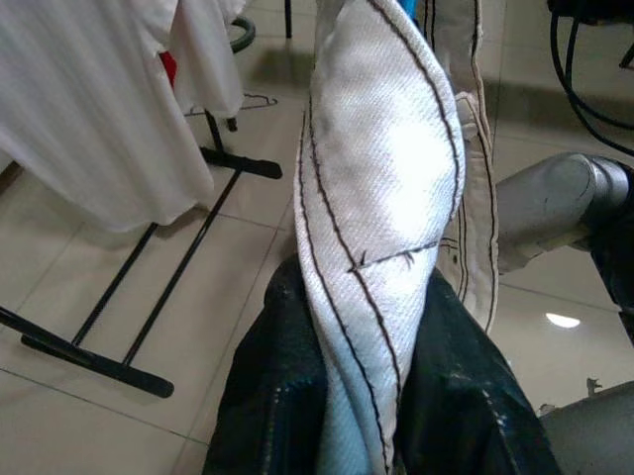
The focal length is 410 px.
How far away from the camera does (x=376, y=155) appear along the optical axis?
62 mm

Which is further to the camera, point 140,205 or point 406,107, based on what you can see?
point 140,205

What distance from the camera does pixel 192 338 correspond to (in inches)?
36.47

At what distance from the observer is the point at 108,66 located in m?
0.651

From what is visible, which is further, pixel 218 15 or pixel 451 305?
pixel 218 15

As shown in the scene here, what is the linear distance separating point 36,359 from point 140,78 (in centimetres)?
68.1

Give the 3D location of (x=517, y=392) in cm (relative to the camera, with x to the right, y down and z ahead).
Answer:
(2.7, 2.1, 5.5)

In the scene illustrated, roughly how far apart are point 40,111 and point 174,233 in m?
0.478

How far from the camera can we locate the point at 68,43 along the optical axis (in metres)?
0.600

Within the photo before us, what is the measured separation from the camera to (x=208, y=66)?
2.736ft

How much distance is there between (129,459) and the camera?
2.657 ft

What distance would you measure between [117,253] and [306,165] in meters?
1.112

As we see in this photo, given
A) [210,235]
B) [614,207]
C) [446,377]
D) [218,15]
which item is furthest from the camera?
[210,235]

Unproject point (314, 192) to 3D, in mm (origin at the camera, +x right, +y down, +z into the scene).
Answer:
(-1, -8, 67)

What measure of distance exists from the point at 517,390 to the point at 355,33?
0.199 feet

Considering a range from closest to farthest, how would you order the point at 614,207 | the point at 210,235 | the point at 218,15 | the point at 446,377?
1. the point at 446,377
2. the point at 614,207
3. the point at 218,15
4. the point at 210,235

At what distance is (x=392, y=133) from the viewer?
6.2cm

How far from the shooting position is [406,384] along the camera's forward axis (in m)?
0.058

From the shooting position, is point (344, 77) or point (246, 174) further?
point (246, 174)

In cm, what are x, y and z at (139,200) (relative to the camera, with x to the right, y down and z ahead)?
(-39.7, -8.3, 88.5)

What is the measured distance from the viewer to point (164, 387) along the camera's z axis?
0.874 metres

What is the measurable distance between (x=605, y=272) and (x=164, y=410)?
2.786 feet
